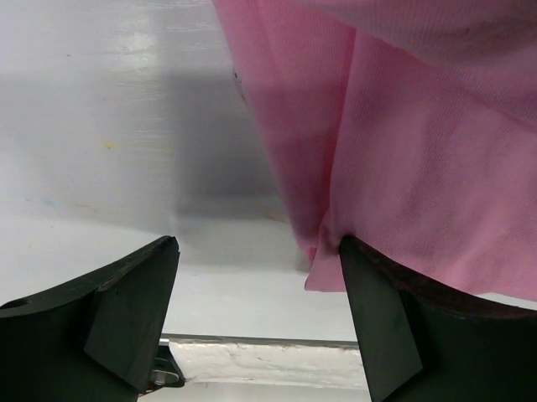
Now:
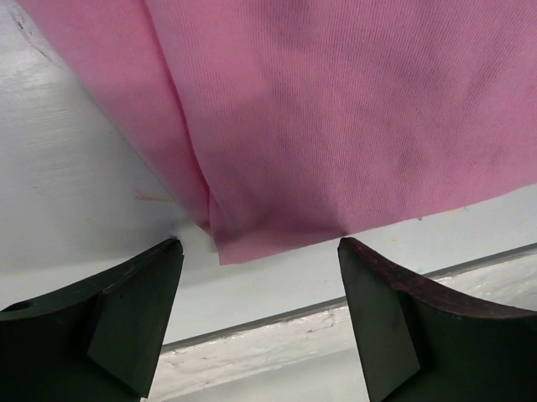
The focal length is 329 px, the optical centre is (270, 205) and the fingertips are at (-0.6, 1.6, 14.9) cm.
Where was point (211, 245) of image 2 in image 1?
[302, 264]
